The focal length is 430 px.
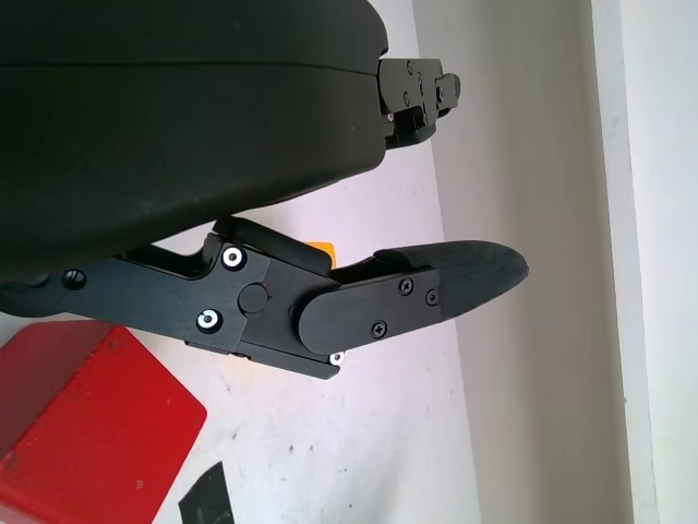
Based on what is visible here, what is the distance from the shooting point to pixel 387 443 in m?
0.386

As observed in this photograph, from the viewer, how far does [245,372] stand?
22.8cm

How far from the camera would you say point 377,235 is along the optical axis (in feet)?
1.354

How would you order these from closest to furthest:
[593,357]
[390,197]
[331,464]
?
1. [331,464]
2. [390,197]
3. [593,357]

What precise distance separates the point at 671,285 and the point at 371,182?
423 mm

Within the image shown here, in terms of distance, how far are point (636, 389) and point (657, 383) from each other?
30 mm

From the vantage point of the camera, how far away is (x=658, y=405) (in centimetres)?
57.7

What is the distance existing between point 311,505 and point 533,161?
497mm

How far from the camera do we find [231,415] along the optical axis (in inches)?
8.56

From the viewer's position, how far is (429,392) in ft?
1.652

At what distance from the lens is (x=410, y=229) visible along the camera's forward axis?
19.41 inches

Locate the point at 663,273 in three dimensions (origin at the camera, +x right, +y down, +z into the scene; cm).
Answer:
(40.0, 1.9, 53.7)

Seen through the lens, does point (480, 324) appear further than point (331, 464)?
Yes

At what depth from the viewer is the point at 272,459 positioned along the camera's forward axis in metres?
0.242

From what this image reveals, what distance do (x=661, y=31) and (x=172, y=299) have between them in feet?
2.024

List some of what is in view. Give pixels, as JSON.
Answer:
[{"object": "red block", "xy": [92, 419]}]

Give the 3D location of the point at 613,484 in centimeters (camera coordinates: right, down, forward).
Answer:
(40.2, 34.2, 64.2)

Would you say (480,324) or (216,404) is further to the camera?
(480,324)
